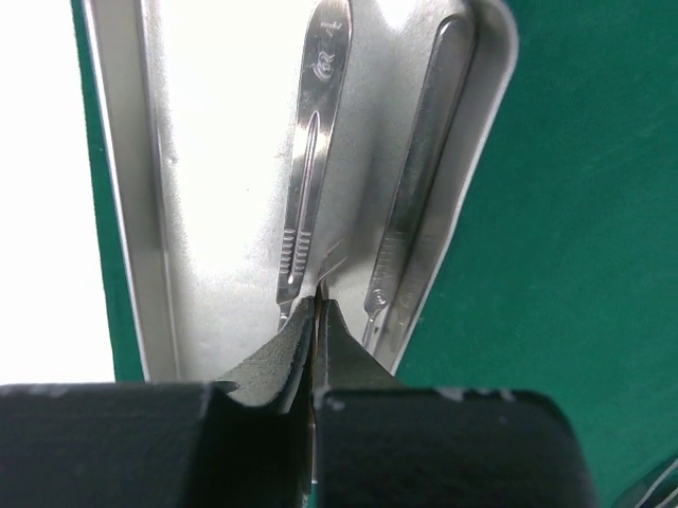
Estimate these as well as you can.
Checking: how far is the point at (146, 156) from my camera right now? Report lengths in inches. 5.0 inches
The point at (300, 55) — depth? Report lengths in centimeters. 11.3 centimeters
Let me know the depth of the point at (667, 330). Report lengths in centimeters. 17.9 centimeters
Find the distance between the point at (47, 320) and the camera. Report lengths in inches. 6.9 inches
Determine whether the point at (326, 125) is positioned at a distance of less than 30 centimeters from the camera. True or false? true
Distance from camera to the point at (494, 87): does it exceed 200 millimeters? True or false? false
